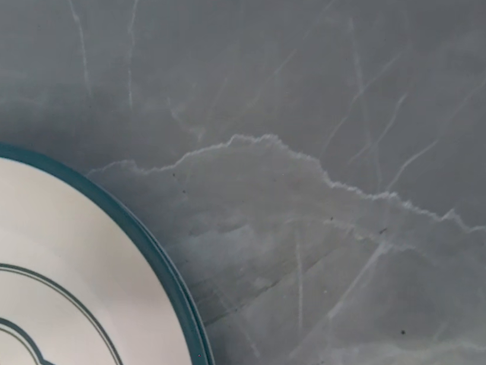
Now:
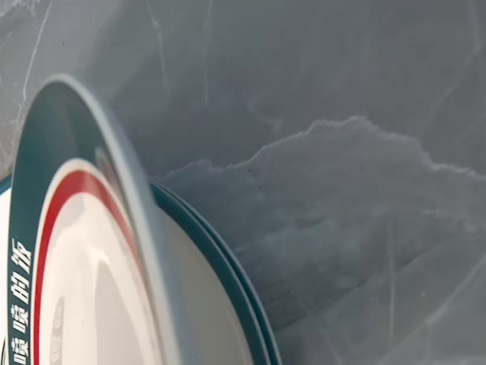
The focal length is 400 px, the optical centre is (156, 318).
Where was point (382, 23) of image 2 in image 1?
[289, 57]
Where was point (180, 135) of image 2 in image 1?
[102, 133]
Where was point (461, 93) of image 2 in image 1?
[350, 125]
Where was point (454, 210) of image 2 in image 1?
[347, 221]
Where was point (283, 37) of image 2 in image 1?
[205, 54]
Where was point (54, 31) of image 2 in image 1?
out of view
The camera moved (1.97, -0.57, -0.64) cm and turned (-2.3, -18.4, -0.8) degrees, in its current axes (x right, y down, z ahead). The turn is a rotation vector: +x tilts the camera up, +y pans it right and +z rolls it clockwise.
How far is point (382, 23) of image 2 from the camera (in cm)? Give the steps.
Match in image 1: (289, 57)
Lens distortion: small, but non-square pixels can throw off triangulation
Depth by eye ≈ 11.6 cm
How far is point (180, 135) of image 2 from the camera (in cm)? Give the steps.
Match in image 1: (102, 133)
Lens distortion: small, but non-square pixels can throw off triangulation
Depth by eye ≈ 15.3 cm
